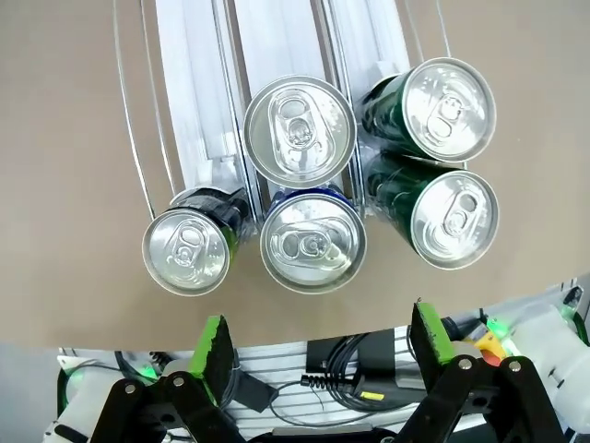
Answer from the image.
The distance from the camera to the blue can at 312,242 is 6 inches.
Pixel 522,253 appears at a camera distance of 12 inches.
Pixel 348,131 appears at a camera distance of 6 inches.
